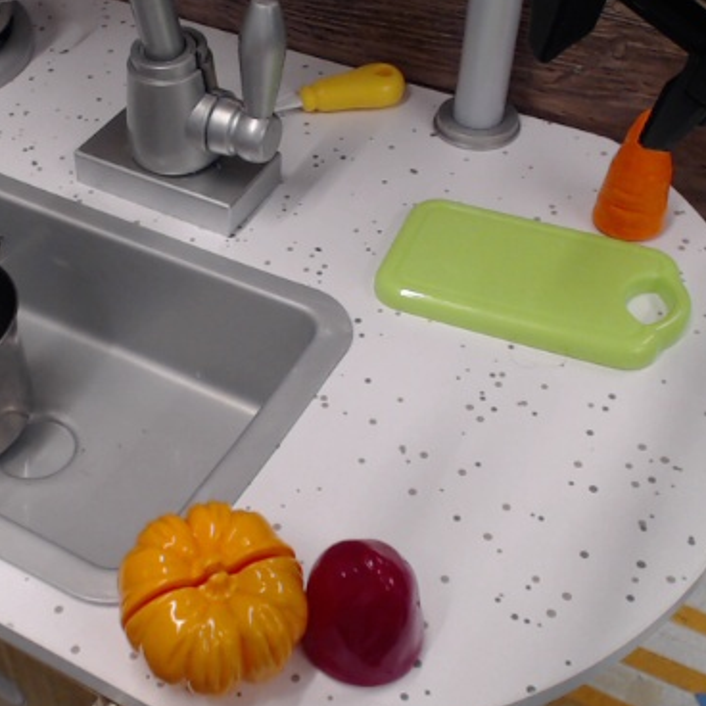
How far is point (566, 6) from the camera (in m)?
0.418
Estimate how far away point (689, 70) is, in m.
0.379
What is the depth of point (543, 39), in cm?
42.9
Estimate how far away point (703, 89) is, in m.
0.379
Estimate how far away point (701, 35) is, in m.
0.380
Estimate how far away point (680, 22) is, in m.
0.384
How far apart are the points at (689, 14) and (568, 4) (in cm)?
4.7
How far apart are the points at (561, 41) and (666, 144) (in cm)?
6.0
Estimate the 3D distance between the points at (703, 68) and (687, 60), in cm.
0.6
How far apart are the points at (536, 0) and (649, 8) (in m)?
0.043
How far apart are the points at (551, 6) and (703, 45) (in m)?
0.059
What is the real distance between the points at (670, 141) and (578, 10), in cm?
6.2
